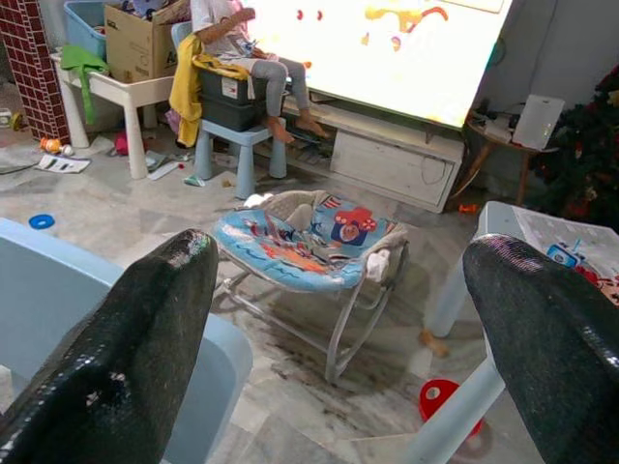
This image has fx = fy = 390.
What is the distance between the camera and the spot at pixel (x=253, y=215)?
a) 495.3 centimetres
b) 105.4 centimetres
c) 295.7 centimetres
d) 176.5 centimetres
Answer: b
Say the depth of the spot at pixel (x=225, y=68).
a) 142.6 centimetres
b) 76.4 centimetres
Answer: a
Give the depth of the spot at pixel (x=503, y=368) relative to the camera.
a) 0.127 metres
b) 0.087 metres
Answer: b
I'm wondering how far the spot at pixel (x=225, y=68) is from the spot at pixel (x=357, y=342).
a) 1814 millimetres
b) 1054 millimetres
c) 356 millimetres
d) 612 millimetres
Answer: b
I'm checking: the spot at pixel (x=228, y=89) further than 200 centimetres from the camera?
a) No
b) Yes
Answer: a
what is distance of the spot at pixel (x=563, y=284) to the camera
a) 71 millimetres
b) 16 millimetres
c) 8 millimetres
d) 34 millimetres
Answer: a
